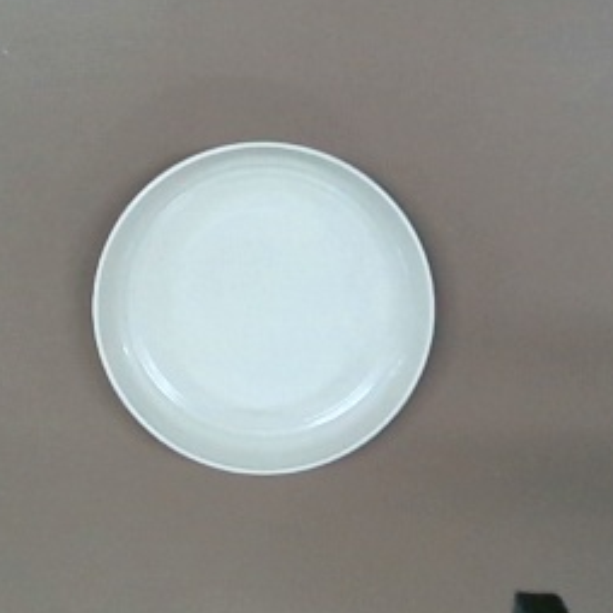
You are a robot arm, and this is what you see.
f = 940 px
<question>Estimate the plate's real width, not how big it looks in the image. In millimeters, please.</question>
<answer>199 mm.</answer>
